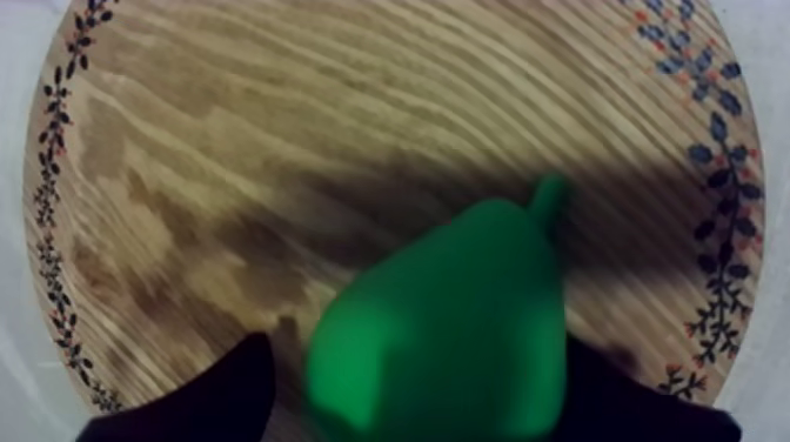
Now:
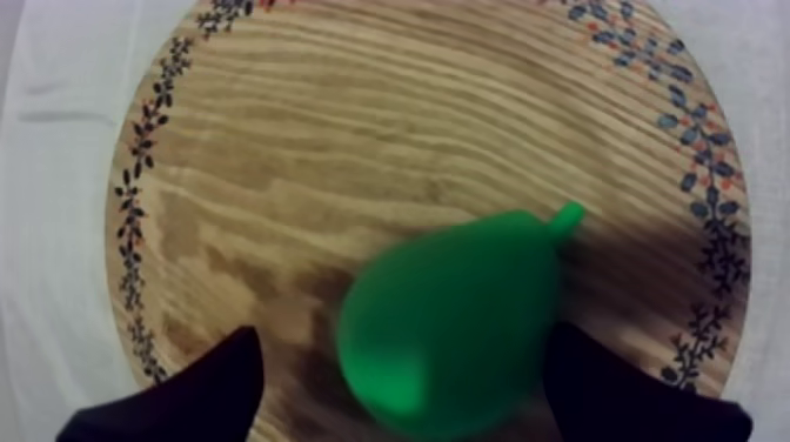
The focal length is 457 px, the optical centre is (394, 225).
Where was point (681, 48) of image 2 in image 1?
[736, 74]
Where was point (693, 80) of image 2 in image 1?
[739, 115]
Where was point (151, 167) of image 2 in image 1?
[84, 68]
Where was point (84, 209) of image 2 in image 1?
[14, 103]
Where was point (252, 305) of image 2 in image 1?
[167, 246]
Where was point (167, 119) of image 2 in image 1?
[111, 16]
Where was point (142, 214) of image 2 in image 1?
[67, 121]
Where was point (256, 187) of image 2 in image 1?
[193, 112]
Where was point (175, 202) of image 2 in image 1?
[103, 114]
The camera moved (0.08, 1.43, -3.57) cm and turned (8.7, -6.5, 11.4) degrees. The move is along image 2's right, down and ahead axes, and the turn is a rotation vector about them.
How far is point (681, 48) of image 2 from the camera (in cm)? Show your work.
Same point in image 1: (736, 74)
Lens distortion: too large to triangulate
Estimated depth ≈ 14.1 cm
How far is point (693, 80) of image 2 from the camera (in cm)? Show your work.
Same point in image 1: (739, 115)
Lens distortion: too large to triangulate
Estimated depth ≈ 14.1 cm
